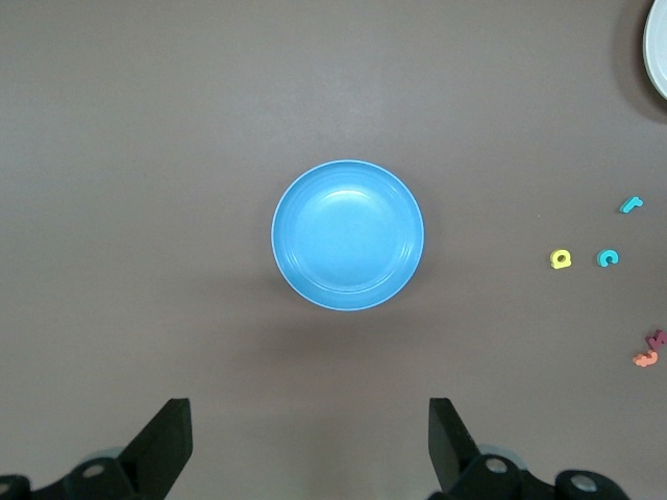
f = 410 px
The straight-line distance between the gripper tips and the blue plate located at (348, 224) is 39 centimetres.
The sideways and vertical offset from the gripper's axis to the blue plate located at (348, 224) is 3 centimetres to the right and 7 centimetres up.
